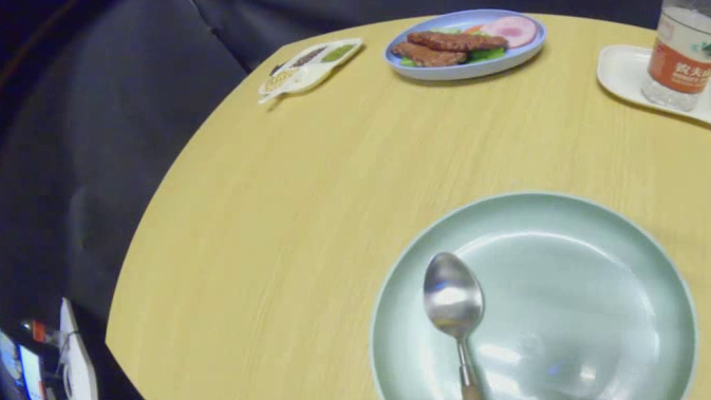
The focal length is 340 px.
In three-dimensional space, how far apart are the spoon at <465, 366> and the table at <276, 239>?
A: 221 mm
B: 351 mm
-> A: 221 mm
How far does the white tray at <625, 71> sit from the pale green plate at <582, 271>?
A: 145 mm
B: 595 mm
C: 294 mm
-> C: 294 mm
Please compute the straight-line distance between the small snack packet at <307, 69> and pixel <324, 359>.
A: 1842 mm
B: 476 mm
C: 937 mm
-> B: 476 mm
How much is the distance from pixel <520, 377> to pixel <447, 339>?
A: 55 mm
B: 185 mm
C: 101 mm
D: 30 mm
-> A: 55 mm
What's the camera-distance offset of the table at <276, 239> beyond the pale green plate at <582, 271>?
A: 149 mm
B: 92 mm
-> A: 149 mm
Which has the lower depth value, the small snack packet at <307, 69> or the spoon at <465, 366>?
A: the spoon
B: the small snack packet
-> A: the spoon
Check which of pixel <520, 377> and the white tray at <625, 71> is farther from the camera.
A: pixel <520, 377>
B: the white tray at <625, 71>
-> B: the white tray at <625, 71>
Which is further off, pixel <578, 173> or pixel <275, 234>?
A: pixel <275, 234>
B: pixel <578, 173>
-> A: pixel <275, 234>
